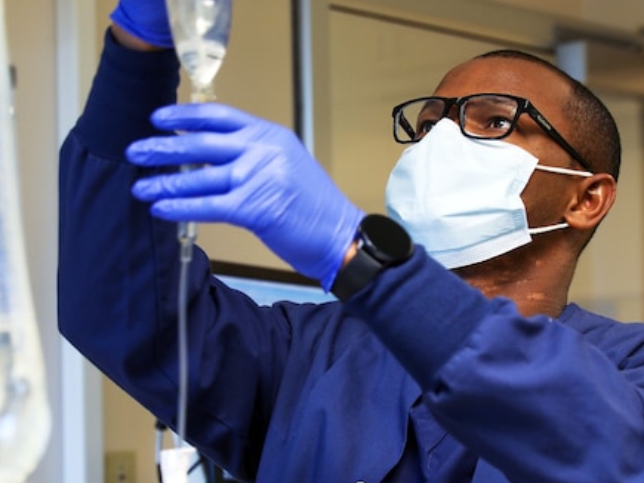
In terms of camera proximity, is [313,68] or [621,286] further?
[621,286]

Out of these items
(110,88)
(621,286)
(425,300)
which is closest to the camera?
(425,300)

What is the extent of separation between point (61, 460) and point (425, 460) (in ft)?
4.09

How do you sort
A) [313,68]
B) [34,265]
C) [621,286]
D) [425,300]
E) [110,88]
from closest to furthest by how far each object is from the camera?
[425,300] → [110,88] → [34,265] → [313,68] → [621,286]

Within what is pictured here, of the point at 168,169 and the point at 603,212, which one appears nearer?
the point at 168,169

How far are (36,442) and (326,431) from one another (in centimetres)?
59

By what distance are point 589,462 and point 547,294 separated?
1.68 feet

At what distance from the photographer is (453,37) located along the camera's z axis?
121 inches

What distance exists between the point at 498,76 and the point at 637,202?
7.57 feet

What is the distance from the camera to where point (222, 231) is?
2.60 metres

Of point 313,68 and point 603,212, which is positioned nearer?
point 603,212

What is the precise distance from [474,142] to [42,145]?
120 cm

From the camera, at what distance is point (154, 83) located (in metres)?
1.04

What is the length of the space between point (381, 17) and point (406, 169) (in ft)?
5.34

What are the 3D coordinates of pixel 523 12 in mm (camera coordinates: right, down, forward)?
(497, -565, 3205)

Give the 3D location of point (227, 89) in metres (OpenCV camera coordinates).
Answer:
(-0.19, -0.31, 2.63)

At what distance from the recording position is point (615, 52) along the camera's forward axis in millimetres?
3347

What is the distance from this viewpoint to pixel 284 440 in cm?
125

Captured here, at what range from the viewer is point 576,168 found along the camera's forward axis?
140cm

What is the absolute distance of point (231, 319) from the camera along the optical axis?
4.10ft

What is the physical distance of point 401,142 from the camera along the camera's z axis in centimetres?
152

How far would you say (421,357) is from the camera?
0.88 m

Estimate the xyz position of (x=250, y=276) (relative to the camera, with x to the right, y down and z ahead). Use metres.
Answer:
(-0.12, 0.06, 2.15)
